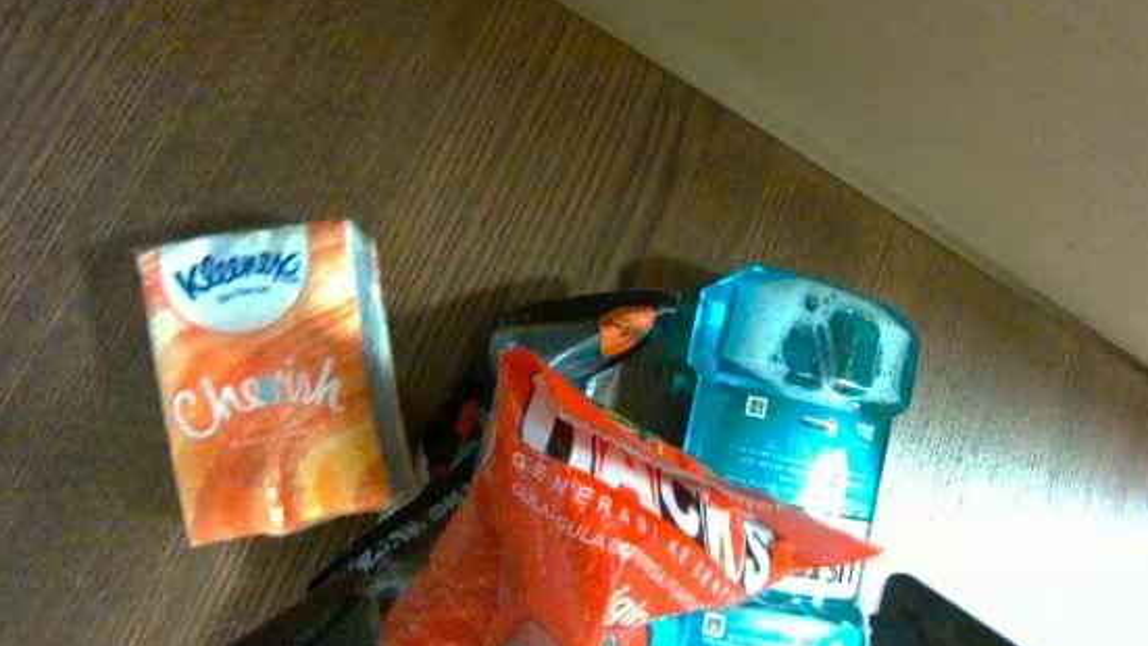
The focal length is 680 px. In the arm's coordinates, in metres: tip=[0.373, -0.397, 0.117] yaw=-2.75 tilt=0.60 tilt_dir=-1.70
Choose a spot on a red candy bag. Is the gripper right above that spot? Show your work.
Red candy bag: pixel (599, 540)
Going straight down, the gripper lands at: (573, 567)
Offset right in the image ≈ 0.005 m
Offset up in the image ≈ 0.004 m
Image right, in the arm's axes = (cos(yaw), sin(yaw)) = (cos(-2.75), sin(-2.75)) = (-0.924, -0.382)
Image up, in the arm's axes = (-sin(yaw), cos(yaw)) = (0.382, -0.924)
Move = offset right × image right + offset up × image up = 0.005 × (-0.924, -0.382) + 0.004 × (0.382, -0.924) = (-0.003, -0.006) m
Goal = tip + move = (0.373, -0.397) + (-0.003, -0.006) = (0.370, -0.403) m
Length of the move = √((-0.003)² + (-0.006)²) = 0.007 m
Lined up (within 0.02 m)? 0.007 < 0.02, so yes
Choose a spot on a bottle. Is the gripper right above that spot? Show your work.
Bottle: pixel (803, 351)
Going straight down, the gripper lands at: (573, 567)
Offset right in the image ≈ 0.085 m
Offset up in the image ≈ 0.047 m
Image right, in the arm's axes = (cos(yaw), sin(yaw)) = (cos(-2.75), sin(-2.75)) = (-0.924, -0.382)
Image up, in the arm's axes = (-sin(yaw), cos(yaw)) = (0.382, -0.924)
Move = offset right × image right + offset up × image up = 0.085 × (-0.924, -0.382) + 0.047 × (0.382, -0.924) = (-0.061, -0.076) m
Goal = tip + move = (0.373, -0.397) + (-0.061, -0.076) = (0.312, -0.473) m
Length of the move = √((-0.061)² + (-0.076)²) = 0.097 m
Lined up (within 0.02 m)? 0.097 ≥ 0.02, so no
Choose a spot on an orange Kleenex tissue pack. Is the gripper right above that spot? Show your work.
Orange Kleenex tissue pack: pixel (261, 296)
Going straight down, the gripper lands at: (573, 567)
Offset right in the image ≈ -0.061 m
Offset up in the image ≈ 0.053 m
Image right, in the arm's axes = (cos(yaw), sin(yaw)) = (cos(-2.75), sin(-2.75)) = (-0.924, -0.382)
Image up, in the arm's axes = (-sin(yaw), cos(yaw)) = (0.382, -0.924)
Move = offset right × image right + offset up × image up = -0.061 × (-0.924, -0.382) + 0.053 × (0.382, -0.924) = (0.077, -0.026) m
Goal = tip + move = (0.373, -0.397) + (0.077, -0.026) = (0.450, -0.423) m
Length of the move = √(0.077² + (-0.026)²) = 0.081 m
Lined up (within 0.02 m)? 0.081 ≥ 0.02, so no
